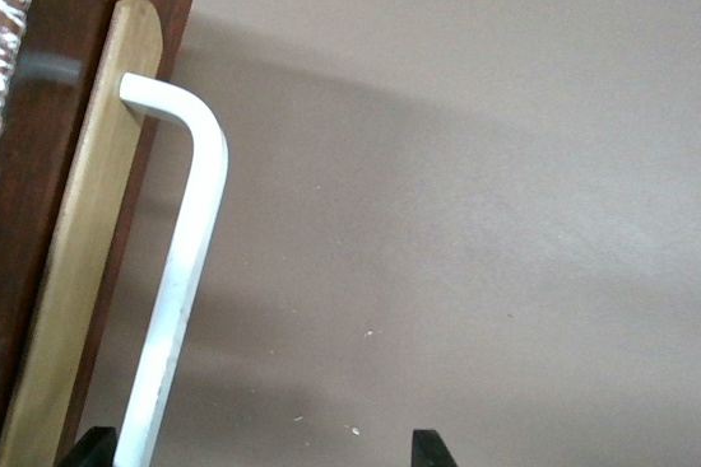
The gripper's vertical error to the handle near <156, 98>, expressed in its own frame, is 11.0 centimetres up.
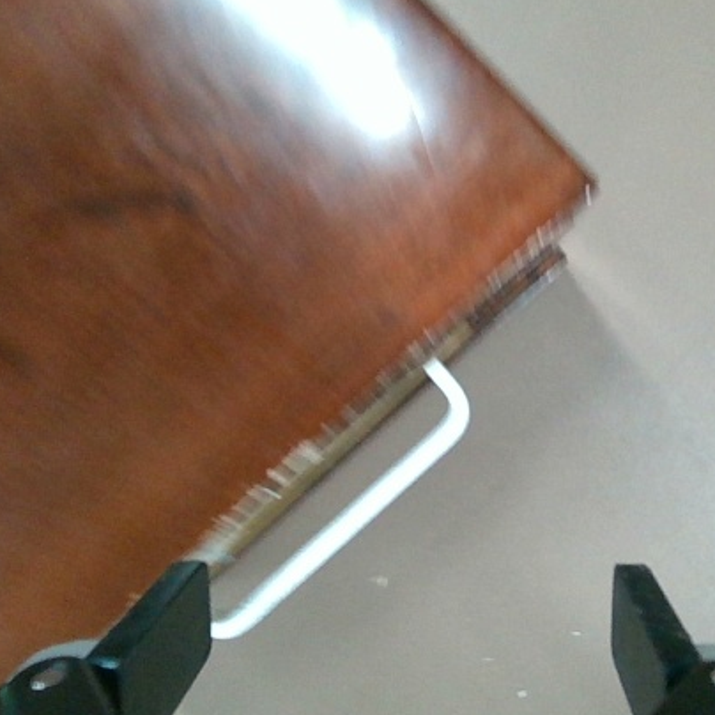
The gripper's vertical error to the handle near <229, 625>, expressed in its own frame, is 8.2 centimetres down.
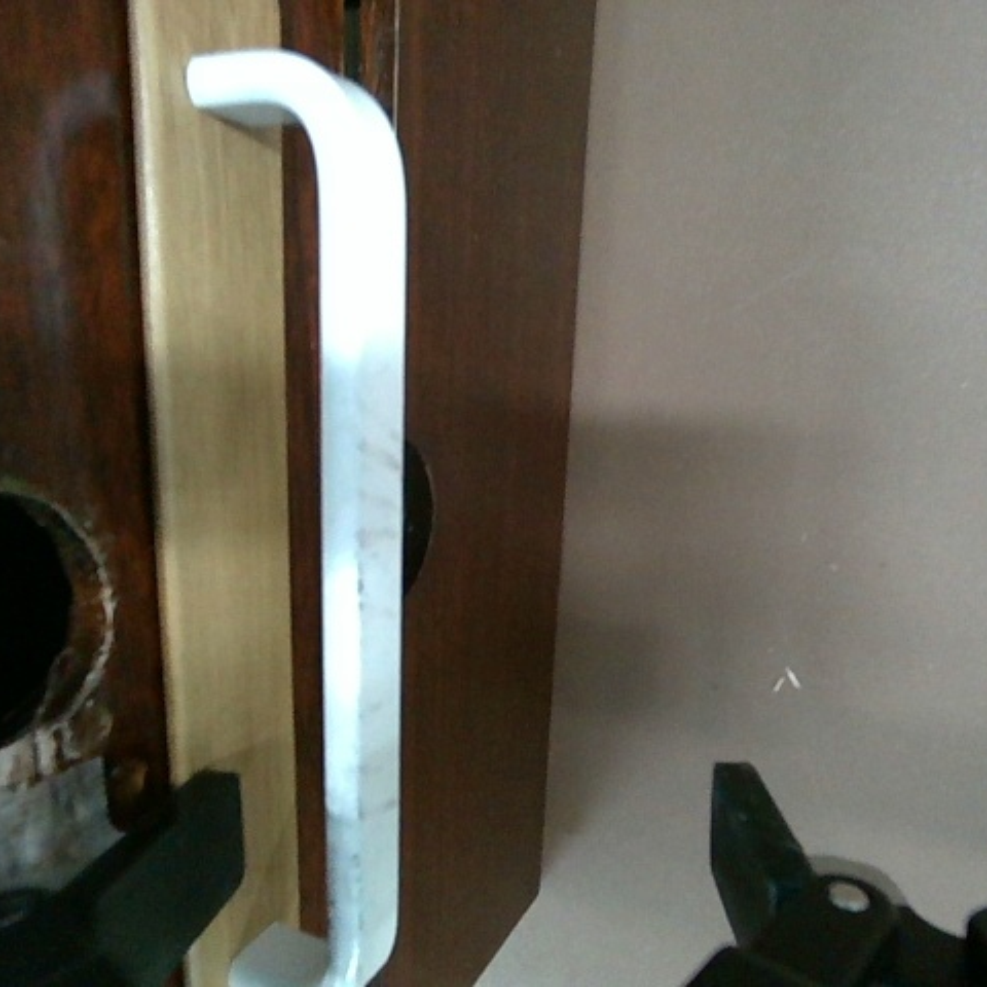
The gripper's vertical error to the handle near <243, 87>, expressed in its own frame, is 12.6 centimetres up.
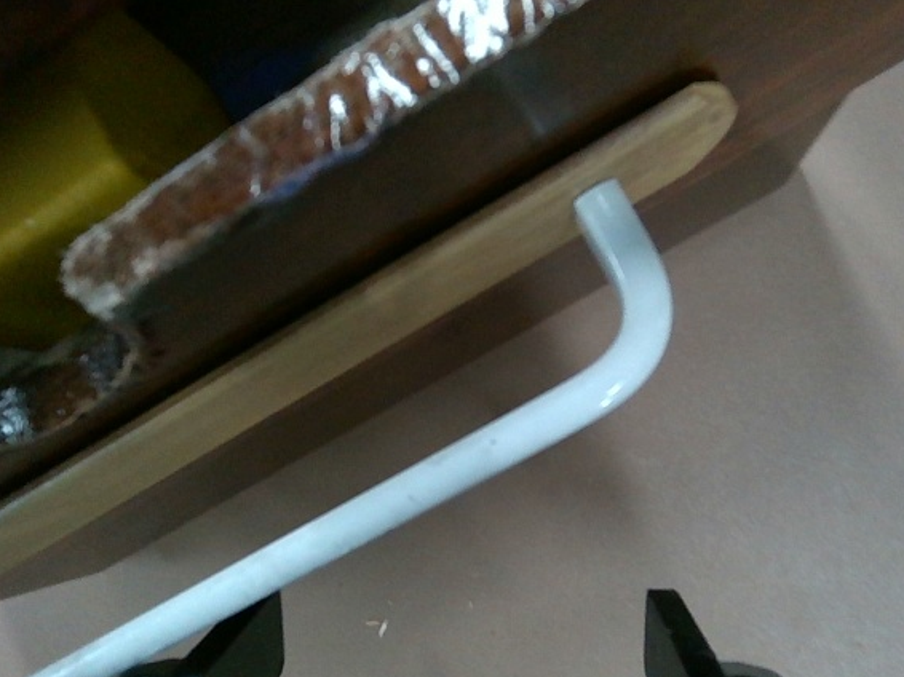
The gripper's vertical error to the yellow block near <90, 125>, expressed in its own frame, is 11.7 centimetres up.
